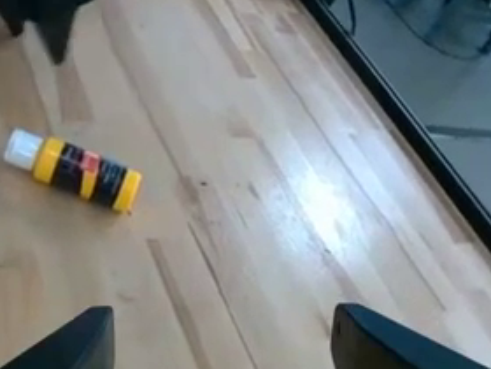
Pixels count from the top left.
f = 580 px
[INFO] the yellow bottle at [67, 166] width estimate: 1.3 inches
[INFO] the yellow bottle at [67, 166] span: 4.0 inches
